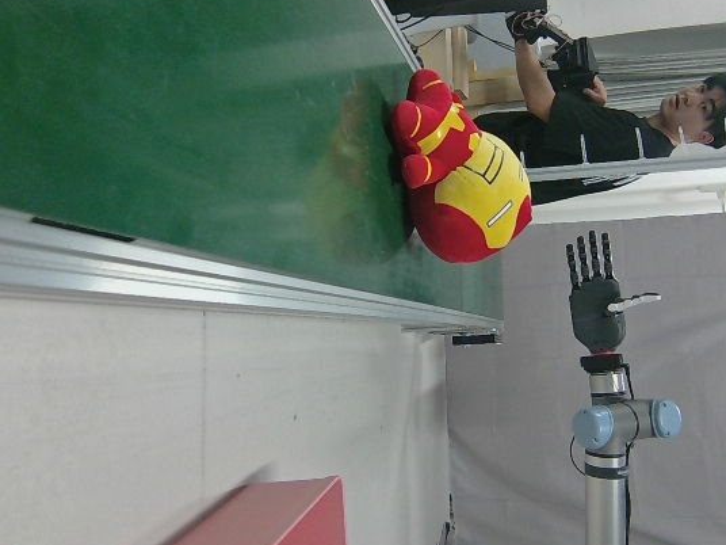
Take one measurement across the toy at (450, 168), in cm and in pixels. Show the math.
Real size: about 10.3 cm
Edge pixels: (411, 208), (487, 133)
Apparent size = sqrt((487 - 411)^2 + (208 - 133)^2) = 107 px
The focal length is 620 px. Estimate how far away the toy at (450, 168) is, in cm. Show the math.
Distance = focal length * real size / apparent size = 620 * 10.3 / 107 = 59.7 cm
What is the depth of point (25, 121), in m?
0.18
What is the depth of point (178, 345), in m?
0.57
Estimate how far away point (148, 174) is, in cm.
22.9
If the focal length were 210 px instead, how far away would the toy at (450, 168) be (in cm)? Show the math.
Distance = focal length * real size / apparent size = 210 * 10.3 / 107 = 20.2 cm
